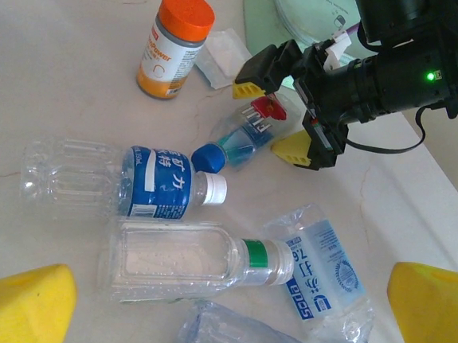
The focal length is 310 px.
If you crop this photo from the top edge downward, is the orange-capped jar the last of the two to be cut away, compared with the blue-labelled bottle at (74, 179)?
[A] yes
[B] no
[B]
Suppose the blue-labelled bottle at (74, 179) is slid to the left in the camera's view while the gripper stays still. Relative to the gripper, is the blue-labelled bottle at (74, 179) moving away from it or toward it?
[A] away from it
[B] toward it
[A]
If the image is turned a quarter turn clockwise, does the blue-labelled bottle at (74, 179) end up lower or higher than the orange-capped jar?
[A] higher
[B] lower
[A]
